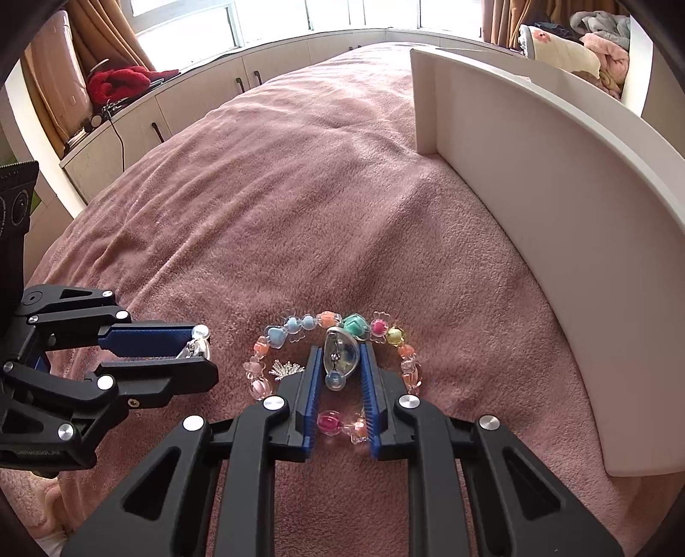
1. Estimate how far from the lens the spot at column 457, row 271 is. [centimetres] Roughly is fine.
about 13 centimetres
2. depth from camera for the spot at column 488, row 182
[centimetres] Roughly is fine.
about 14 centimetres
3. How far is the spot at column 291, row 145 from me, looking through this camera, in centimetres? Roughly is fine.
about 21 centimetres
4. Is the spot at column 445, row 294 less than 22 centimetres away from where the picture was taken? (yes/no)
yes
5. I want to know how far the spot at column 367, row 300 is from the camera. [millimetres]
about 132 millimetres
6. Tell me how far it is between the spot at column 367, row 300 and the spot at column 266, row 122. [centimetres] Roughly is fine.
about 24 centimetres
